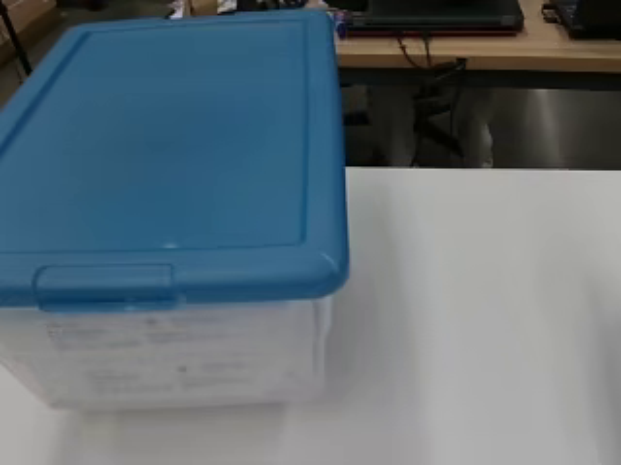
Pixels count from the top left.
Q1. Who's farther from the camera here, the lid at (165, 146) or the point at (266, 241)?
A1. lid at (165, 146)

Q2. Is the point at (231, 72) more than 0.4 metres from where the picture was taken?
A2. yes

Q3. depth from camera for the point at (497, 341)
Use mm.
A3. 561

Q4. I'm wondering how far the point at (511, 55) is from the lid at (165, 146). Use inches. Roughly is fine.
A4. 35

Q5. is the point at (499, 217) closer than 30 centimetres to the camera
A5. no

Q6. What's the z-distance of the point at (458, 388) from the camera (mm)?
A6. 527

